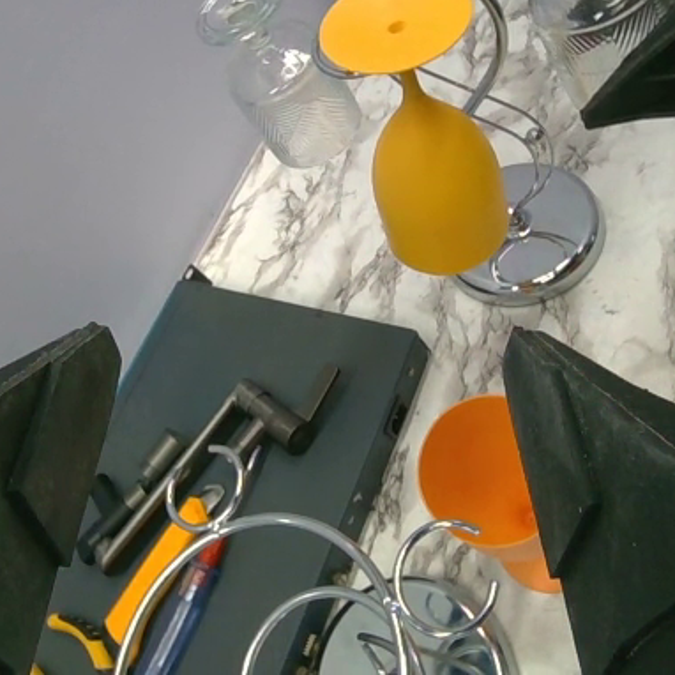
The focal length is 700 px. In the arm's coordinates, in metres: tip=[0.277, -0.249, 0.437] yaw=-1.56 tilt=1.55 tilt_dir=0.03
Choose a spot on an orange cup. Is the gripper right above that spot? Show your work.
Orange cup: at (472, 479)
Going straight down, the gripper lands at: (596, 649)
Error right in the picture: about -0.041 m
Error up in the picture: about 0.081 m
Picture right, in the arm's axes = (cos(yaw), sin(yaw)) = (cos(-1.56), sin(-1.56)) = (0.011, -1.000)
Picture up, in the arm's axes = (-sin(yaw), cos(yaw)) = (1.000, 0.011)
Move = error right * picture right + error up * picture up = -0.041 * (0.011, -1.000) + 0.081 * (1.000, 0.011) = (0.081, 0.042) m
New position = tip + move = (0.277, -0.249) + (0.081, 0.042) = (0.358, -0.207) m
Distance to move = sqrt(0.081^2 + 0.042^2) = 0.091 m
Lined up (within 0.02 m)? 0.091 >= 0.02, so no
